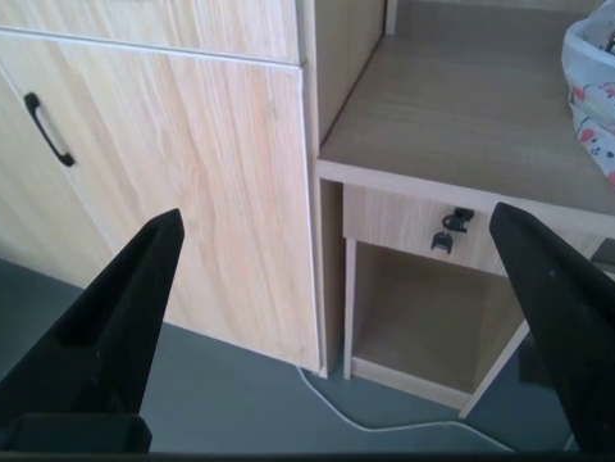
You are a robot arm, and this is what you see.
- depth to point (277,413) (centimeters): 95.4
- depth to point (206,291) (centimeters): 82.8
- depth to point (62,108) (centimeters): 57.1
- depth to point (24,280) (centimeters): 116.3
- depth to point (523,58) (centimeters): 60.4
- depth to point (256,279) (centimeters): 72.6
